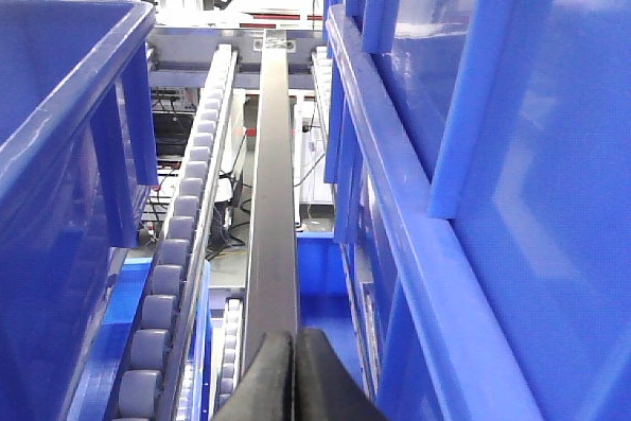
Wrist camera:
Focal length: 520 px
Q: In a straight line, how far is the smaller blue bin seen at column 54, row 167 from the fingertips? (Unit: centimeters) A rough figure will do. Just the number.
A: 18
